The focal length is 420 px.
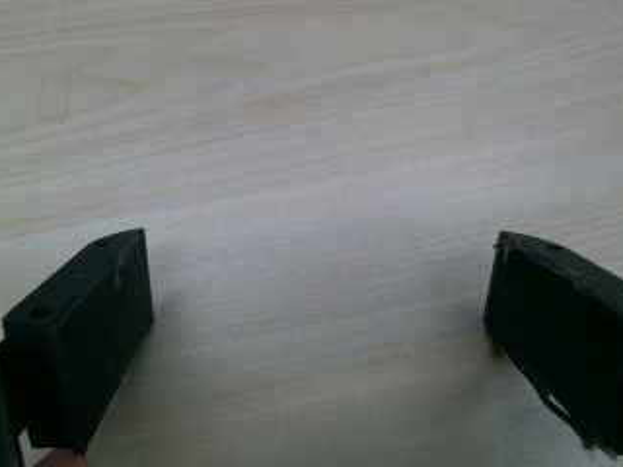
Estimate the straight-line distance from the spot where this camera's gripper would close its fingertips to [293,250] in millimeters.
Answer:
9

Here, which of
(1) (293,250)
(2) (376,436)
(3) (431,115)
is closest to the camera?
(2) (376,436)

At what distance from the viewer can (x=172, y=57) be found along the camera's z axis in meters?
0.153

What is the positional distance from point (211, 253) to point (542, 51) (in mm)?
135

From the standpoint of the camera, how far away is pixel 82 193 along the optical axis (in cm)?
12.3

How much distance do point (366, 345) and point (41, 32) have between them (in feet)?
0.552

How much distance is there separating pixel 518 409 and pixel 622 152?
9.0 cm

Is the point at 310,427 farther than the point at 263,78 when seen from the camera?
No

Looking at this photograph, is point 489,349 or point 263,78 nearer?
point 489,349

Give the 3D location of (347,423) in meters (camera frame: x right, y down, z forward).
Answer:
(0.008, 0.044, 0.099)

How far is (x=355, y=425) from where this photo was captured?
0.099 m

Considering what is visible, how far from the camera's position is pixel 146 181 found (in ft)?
0.415

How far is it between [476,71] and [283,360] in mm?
116

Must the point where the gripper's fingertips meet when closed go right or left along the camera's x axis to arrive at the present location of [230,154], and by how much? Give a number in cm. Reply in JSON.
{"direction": "left", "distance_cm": 2.7}

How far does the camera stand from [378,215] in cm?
12.6

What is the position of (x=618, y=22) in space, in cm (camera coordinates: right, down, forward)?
(11.3, -7.8, 16.4)

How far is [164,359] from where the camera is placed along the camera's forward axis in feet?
0.337

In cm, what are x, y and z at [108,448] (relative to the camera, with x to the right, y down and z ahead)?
(-4.6, 4.9, 9.2)

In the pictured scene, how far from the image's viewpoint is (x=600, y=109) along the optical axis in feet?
0.480

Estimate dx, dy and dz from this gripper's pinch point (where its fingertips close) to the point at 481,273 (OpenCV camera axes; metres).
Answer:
(0.044, 0.003, 0.003)

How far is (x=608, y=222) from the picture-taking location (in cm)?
12.4

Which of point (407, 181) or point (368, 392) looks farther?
point (407, 181)

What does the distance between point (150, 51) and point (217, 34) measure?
0.026m

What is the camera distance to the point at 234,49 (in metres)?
0.156

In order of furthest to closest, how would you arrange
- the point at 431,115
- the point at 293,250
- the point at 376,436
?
the point at 431,115, the point at 293,250, the point at 376,436

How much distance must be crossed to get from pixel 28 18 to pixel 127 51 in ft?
0.161

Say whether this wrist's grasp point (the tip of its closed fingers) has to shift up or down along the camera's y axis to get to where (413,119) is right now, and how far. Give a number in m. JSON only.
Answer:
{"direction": "up", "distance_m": 0.045}
